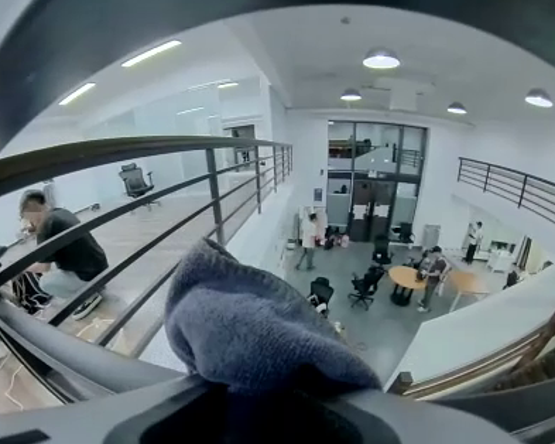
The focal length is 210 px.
the bunched cloth seen at (252, 330) range from camera: 8 cm
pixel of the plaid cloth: no plaid cloth visible
